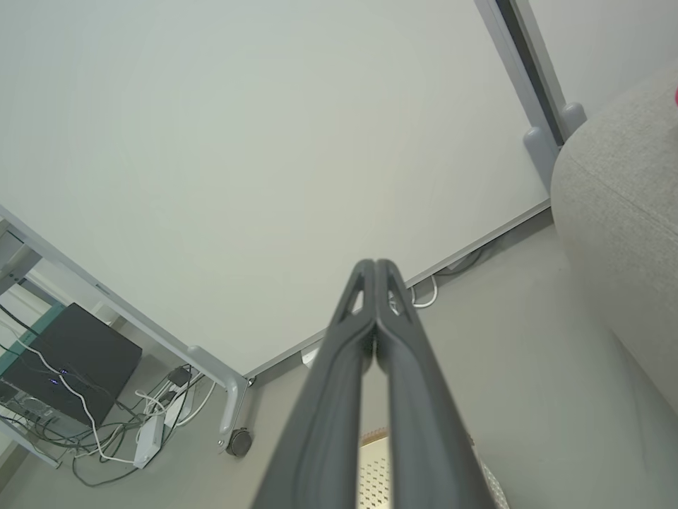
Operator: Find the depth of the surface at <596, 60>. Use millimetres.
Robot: It's 547 mm away.
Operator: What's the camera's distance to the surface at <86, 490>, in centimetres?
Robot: 133.7 cm, roughly.
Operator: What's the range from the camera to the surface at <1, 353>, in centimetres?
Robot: The depth is 160.9 cm.
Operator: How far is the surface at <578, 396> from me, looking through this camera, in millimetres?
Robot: The camera is 474 mm from the surface at <578, 396>.
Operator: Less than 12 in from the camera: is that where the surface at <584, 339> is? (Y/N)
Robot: N
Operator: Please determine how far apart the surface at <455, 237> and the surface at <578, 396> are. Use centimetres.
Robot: ~38.5 cm
